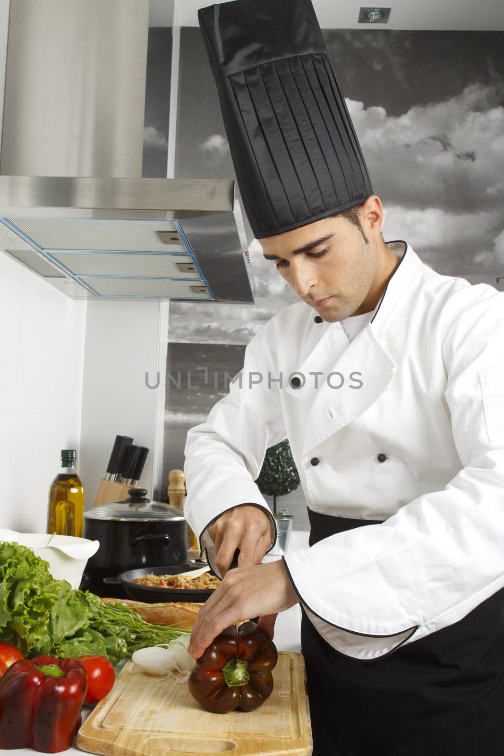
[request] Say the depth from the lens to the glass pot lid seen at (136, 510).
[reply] Around 230.2 centimeters
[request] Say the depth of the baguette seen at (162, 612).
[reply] Around 186.8 centimeters
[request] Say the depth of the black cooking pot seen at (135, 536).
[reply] Around 220.5 centimeters
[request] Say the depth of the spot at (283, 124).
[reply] Around 164.9 centimeters
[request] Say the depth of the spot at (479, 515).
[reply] Around 132.7 centimeters
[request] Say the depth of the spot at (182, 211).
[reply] Around 184.3 centimeters
